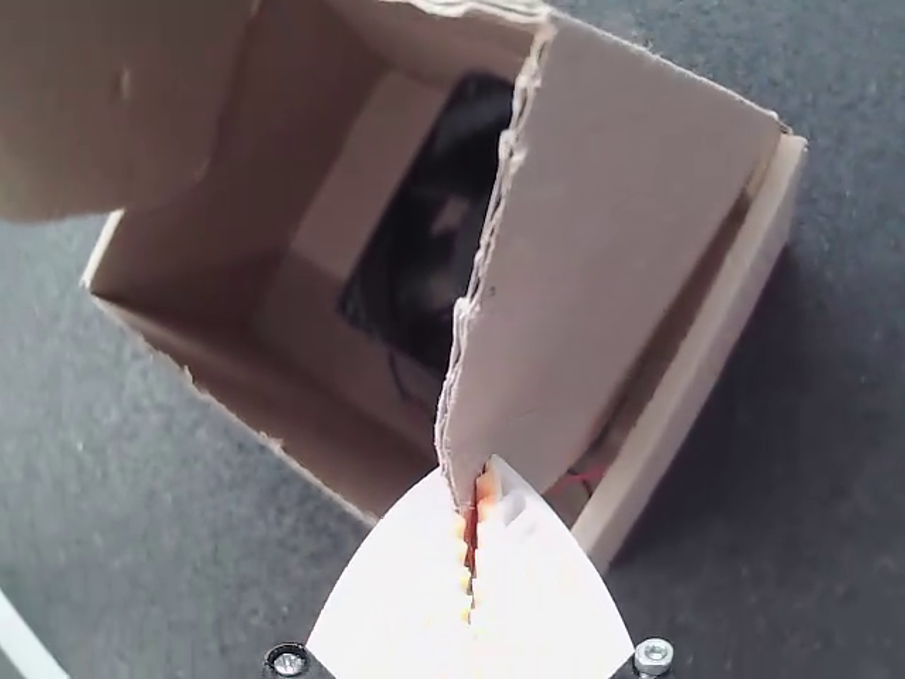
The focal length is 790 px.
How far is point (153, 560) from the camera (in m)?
0.308
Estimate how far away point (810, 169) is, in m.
0.236
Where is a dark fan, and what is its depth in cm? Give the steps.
Pixel: (426, 255)
Edges: (389, 349), (460, 79)
Size in pixels = sqrt((460 - 389)^2 + (349 - 79)^2) = 279 px
True size ≈ 9.4 cm
Distance from the camera = focal length * true size / size in pixels = 790 * 9.4 / 279 = 26.6 cm
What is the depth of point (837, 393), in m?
0.224
